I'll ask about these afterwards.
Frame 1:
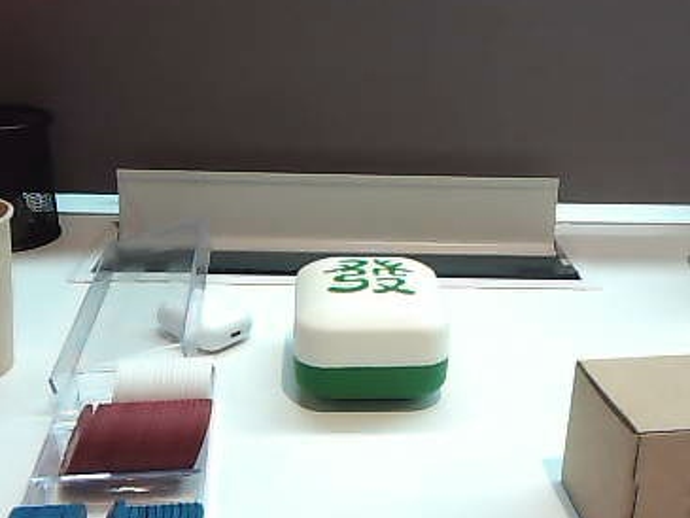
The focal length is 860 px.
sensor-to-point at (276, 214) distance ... 72.9cm
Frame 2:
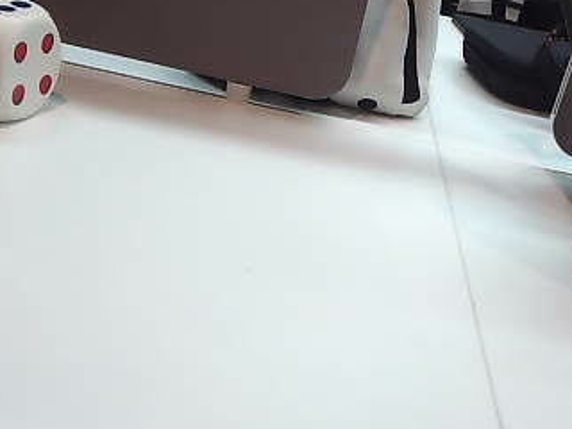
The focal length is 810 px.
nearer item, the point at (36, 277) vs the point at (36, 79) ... the point at (36, 277)
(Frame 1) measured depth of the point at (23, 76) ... 71.8cm
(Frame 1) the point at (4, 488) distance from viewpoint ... 40.9cm
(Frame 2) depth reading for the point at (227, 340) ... 43.3cm
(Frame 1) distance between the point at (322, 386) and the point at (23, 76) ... 41.5cm
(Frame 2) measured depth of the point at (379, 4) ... 78.3cm
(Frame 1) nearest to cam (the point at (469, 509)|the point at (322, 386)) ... the point at (469, 509)
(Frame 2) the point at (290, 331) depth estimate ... 45.0cm
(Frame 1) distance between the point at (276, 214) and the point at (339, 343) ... 29.1cm
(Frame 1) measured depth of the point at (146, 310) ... 58.7cm
